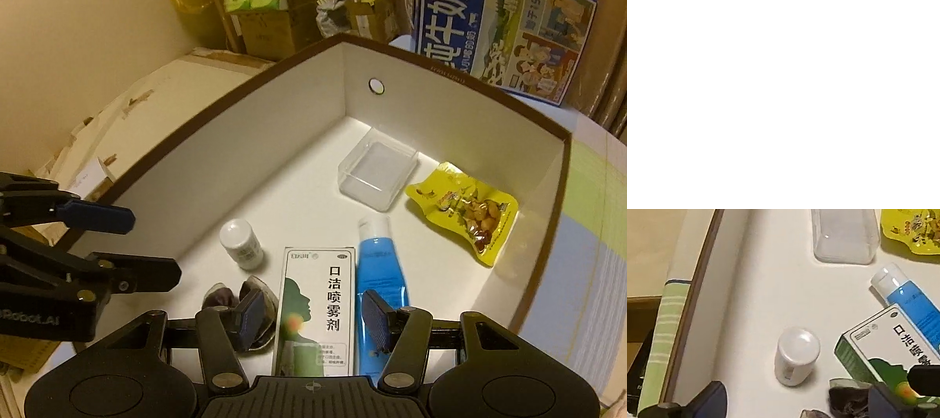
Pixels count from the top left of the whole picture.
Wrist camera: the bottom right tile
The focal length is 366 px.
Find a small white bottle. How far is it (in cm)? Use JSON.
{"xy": [795, 357], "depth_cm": 22.4}
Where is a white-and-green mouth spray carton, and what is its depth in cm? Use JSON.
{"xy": [880, 342], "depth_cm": 25.6}
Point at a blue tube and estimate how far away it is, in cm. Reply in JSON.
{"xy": [915, 298], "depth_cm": 28.9}
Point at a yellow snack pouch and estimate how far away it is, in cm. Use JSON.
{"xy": [929, 230], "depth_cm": 34.6}
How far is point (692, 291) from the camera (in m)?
0.17
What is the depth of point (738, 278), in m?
0.30
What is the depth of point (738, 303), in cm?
29.2
